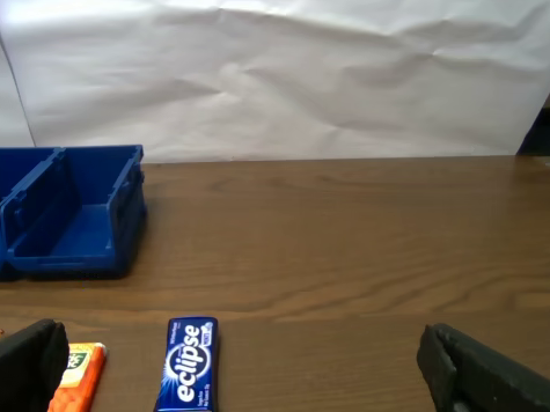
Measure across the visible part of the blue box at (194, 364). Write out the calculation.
Real size ~ 3.6 cm
Opposite edges: (165, 363), (217, 365)
Apparent size = sqrt((217 - 165)**2 + (365 - 363)**2) = 52 px
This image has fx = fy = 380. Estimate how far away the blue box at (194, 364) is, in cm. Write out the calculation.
Depth = focal length * real size / apparent size = 380 * 3.6 / 52 = 26.3 cm
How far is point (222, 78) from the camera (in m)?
0.540
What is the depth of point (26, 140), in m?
0.572
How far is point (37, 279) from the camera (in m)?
0.368
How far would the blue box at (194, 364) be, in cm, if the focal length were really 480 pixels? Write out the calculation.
Depth = focal length * real size / apparent size = 480 * 3.6 / 52 = 33.2 cm
